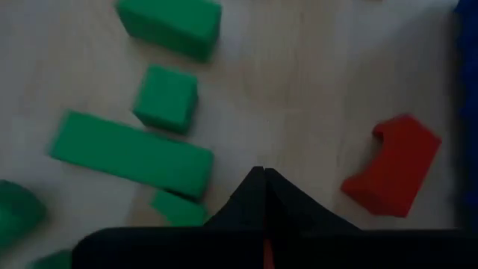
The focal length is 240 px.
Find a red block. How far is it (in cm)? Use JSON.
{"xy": [382, 187], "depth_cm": 14.6}
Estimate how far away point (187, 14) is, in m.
0.15
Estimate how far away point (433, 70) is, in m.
0.20
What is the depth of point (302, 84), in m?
0.18
